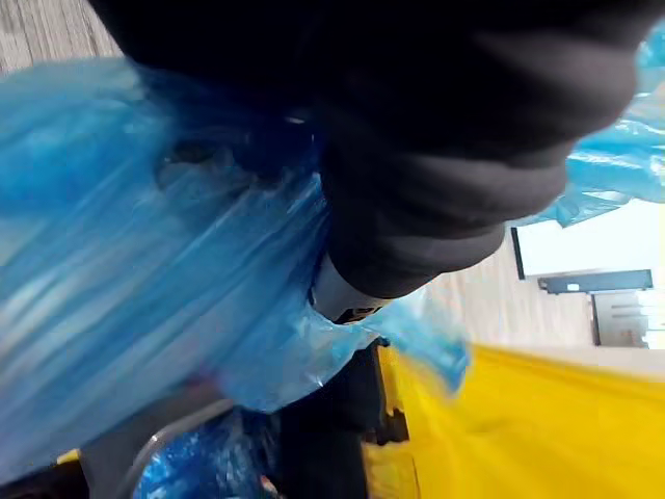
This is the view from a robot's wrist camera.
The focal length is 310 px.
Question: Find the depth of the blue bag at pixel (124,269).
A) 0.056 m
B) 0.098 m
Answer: B

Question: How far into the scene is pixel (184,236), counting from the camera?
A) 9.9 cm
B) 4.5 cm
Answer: A

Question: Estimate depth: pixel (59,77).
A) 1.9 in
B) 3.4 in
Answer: B

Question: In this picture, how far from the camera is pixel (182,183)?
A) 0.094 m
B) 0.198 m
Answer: A

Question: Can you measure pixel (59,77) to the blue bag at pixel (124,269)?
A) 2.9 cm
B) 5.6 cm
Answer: B

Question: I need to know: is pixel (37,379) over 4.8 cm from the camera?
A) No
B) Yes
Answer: B

